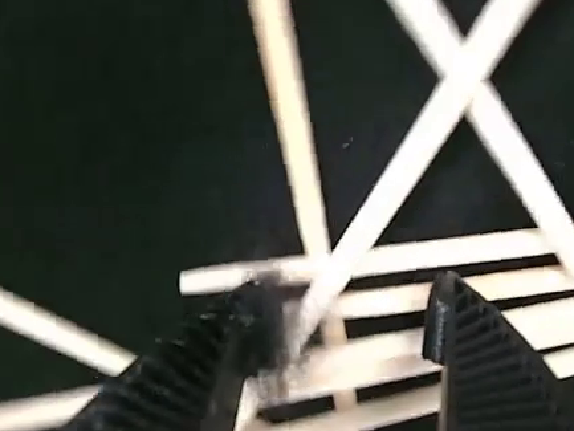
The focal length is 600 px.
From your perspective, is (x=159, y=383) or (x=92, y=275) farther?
(x=92, y=275)

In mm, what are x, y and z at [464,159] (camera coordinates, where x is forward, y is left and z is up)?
(126, -37, 12)

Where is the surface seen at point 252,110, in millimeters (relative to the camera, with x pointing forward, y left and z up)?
(124, 7, 22)

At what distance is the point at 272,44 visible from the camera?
0.389ft

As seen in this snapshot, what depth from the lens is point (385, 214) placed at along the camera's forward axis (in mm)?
130

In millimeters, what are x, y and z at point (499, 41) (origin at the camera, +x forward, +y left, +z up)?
(117, -41, 34)

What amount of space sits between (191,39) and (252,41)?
0.039ft

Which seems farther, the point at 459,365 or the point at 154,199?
the point at 154,199

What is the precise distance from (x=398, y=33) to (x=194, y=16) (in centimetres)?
4.0

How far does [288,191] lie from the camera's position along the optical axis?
0.130m

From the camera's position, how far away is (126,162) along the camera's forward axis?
12.9 cm

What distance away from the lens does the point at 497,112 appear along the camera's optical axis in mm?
122

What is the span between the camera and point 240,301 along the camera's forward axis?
0.412 feet

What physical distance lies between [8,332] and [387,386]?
3.60 inches

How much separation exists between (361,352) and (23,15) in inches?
4.00

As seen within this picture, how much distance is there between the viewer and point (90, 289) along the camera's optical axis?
141mm

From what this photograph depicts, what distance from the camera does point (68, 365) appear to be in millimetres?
148

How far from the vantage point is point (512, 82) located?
0.392ft

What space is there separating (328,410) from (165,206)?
64 mm

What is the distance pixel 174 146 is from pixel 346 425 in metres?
0.080
